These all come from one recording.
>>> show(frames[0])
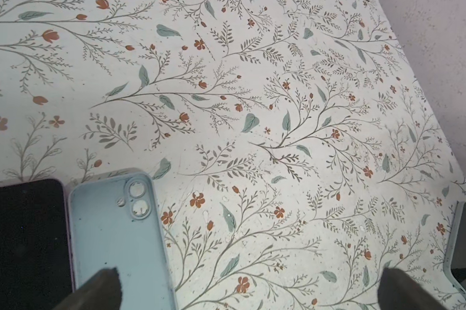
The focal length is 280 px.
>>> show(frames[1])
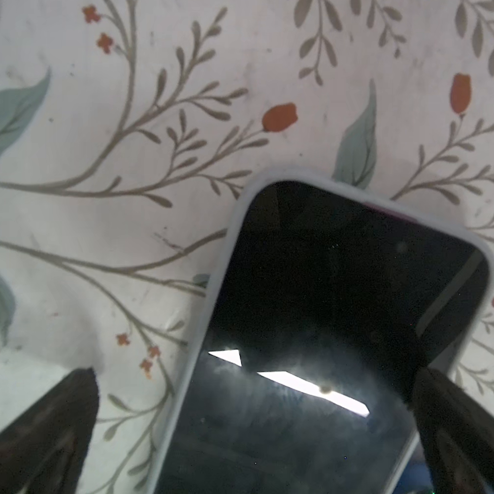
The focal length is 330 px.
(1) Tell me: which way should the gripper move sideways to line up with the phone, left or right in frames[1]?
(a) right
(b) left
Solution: a
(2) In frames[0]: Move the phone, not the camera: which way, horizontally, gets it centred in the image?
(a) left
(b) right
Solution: b
